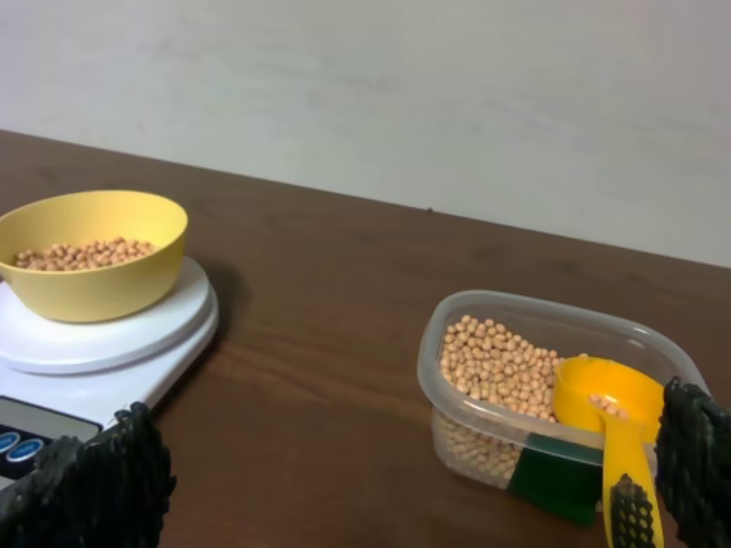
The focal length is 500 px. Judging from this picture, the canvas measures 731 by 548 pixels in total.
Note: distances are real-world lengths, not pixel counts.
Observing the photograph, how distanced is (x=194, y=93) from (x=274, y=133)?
4.35 inches

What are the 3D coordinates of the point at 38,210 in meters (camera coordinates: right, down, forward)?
(-0.224, -0.044, 0.353)

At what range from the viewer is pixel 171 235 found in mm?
359

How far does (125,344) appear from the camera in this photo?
0.310m

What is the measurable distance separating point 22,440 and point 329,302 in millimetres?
228

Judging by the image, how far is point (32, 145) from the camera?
691 millimetres

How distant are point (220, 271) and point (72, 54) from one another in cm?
40.6

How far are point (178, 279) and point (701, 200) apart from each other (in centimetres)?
55.1

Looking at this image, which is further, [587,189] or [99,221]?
[587,189]

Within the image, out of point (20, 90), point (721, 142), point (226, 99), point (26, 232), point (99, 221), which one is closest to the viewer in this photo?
point (26, 232)

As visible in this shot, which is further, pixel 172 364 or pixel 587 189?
pixel 587 189

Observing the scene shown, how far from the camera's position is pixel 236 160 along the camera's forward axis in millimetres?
653

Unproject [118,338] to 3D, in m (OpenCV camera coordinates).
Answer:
(-0.150, 0.040, 0.311)

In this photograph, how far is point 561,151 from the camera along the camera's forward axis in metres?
0.549

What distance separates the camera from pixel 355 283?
45.7 cm

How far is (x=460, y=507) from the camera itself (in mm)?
270

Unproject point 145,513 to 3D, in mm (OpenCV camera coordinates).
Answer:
(-39, 42, 90)

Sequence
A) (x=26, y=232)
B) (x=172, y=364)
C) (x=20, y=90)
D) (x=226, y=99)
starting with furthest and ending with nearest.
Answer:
1. (x=20, y=90)
2. (x=226, y=99)
3. (x=26, y=232)
4. (x=172, y=364)

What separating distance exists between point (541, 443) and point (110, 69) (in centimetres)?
66.4

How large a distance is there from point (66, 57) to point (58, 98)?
0.058 metres

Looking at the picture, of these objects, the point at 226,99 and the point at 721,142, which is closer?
the point at 721,142

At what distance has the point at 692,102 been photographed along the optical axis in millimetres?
494

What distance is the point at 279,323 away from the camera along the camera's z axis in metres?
0.399
